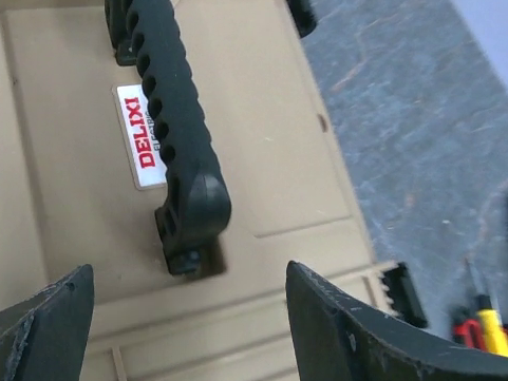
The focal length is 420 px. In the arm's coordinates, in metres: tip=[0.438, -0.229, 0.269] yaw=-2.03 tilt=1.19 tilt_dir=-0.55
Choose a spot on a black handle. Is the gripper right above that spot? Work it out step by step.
Black handle: pixel (194, 213)
Going straight down, the gripper lands at: (171, 293)
Offset right in the picture ≈ 0.001 m
Offset up in the picture ≈ 0.024 m
Picture right, in the arm's axes = (cos(yaw), sin(yaw)) = (cos(-2.03), sin(-2.03)) = (-0.443, -0.896)
Picture up, in the arm's axes = (-sin(yaw), cos(yaw)) = (0.896, -0.443)
Move = offset right × picture right + offset up × picture up = 0.001 × (-0.443, -0.896) + 0.024 × (0.896, -0.443) = (0.021, -0.012) m
Goal = tip + move = (0.438, -0.229) + (0.021, -0.012) = (0.459, -0.241) m
Length of the move = √(0.021² + (-0.012)²) = 0.024 m
Lined up (within 0.02 m)? 0.024 ≥ 0.02, so no
